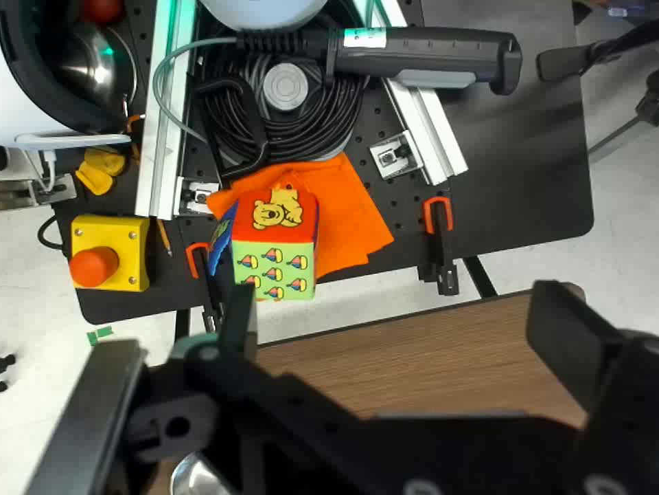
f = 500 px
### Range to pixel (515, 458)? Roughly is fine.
9 cm

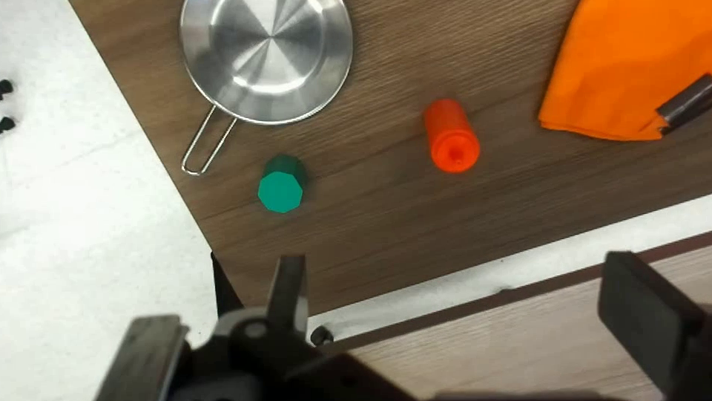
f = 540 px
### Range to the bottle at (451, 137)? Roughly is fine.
40 cm

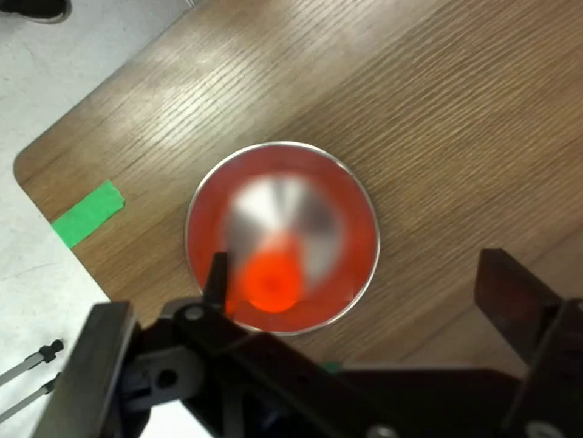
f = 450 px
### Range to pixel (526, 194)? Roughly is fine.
33 cm

